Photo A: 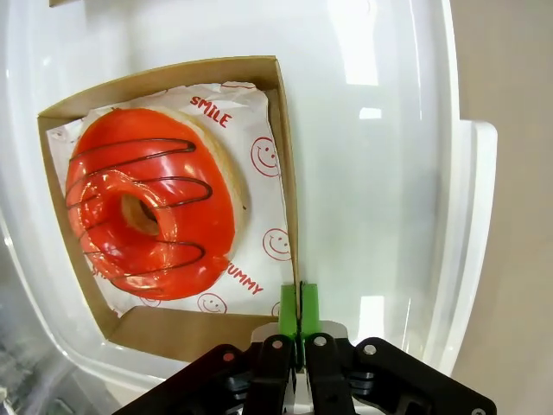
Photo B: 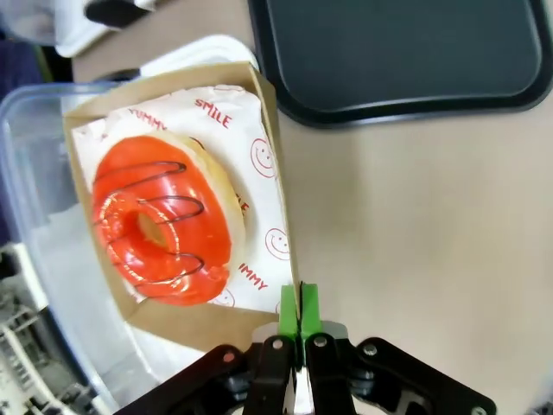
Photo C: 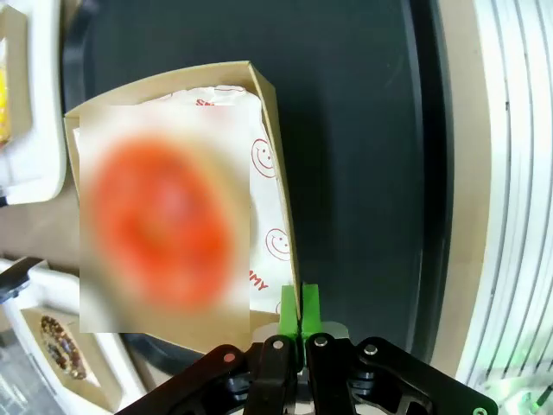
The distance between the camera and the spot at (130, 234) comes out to 15 cm.
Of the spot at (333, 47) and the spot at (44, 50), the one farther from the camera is the spot at (44, 50).
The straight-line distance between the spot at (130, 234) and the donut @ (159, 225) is 2 cm.
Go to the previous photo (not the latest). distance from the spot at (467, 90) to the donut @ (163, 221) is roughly 25 cm
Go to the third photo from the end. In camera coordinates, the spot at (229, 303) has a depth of 16 cm.
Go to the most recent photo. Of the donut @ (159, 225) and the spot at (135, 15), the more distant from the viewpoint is the spot at (135, 15).
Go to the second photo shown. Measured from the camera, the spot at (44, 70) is 40 cm away.
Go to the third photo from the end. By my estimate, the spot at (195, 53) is 13 cm from the camera.
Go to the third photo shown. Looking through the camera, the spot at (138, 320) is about 16 cm away.
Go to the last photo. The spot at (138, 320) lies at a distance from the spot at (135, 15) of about 20 cm.
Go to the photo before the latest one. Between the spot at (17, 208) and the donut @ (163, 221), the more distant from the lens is the spot at (17, 208).
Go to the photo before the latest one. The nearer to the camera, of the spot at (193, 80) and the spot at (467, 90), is the spot at (193, 80).
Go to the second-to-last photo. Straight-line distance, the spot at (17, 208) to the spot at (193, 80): 18 cm.
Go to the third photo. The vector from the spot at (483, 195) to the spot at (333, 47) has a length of 12 cm.
